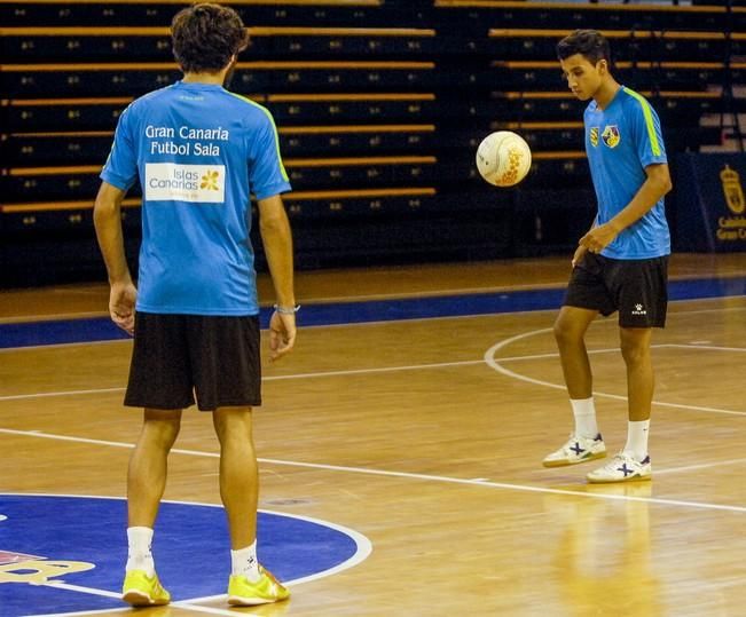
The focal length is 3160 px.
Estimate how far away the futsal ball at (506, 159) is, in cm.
1662.5
